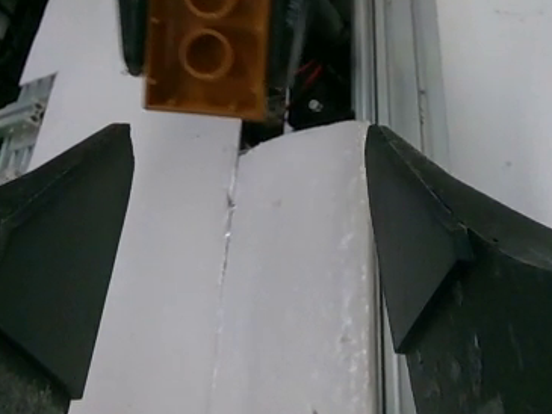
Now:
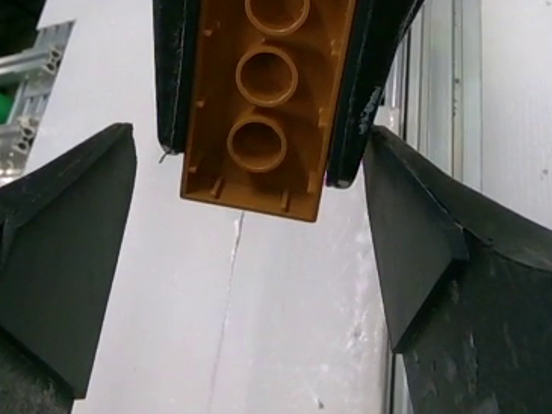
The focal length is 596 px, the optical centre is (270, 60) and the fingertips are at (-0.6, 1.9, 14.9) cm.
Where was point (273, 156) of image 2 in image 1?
[220, 63]
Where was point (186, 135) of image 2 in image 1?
[145, 48]
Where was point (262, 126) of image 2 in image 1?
[209, 36]
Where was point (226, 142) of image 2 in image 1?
[180, 55]
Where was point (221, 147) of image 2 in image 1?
[176, 61]
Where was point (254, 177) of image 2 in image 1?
[212, 89]
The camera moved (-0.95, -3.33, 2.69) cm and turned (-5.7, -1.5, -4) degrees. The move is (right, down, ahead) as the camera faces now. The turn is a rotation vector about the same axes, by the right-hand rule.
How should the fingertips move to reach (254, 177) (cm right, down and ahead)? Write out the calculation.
Match in image 1: (212, 89)
Lens distortion: small
Corrected for the turn = (212, 89) rotated by (5.7, 1.5, 4) degrees = (228, 26)
Shift in y = 26 - 177 = -151 px
Pixels from centre = 26 - 60 = -34 px
Depth = (focal length · move down - pixels from centre · move ahead) / shift = (596 · (-3.33) - (-34) · 2.69) / (-151) = (-1984.68 - (-91.46)) / (-151) = -1893.22 / (-151) = 12.5 cm
Right of the camera = (x - centre x) · depth / focal length = (254 - 270) · 12.5 / 596 = -0.3 cm
Down from the camera = (y - centre y) · depth / focal length = (177 - 60) · 12.5 / 596 = 2.5 cm
Offset = (right, down, depth) - fingertips = (-0.3, 2.5, 12.5) - (-0.6, 1.9, 14.9) = (0.3, 0.6, -2.4) cm
Between the fingers? maybe
